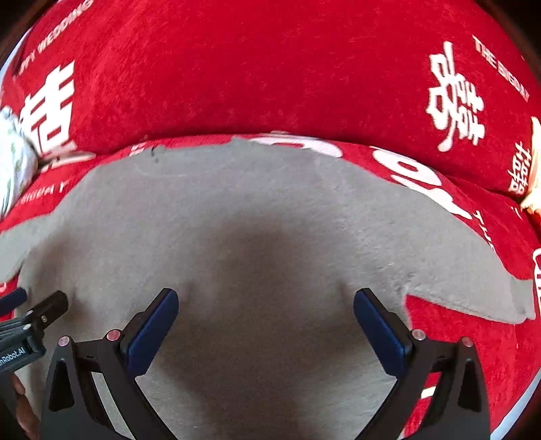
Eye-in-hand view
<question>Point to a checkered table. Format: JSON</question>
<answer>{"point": null}</answer>
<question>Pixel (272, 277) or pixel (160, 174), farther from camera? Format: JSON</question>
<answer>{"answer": "pixel (160, 174)"}</answer>
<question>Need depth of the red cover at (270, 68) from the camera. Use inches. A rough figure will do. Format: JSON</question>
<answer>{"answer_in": 8}</answer>
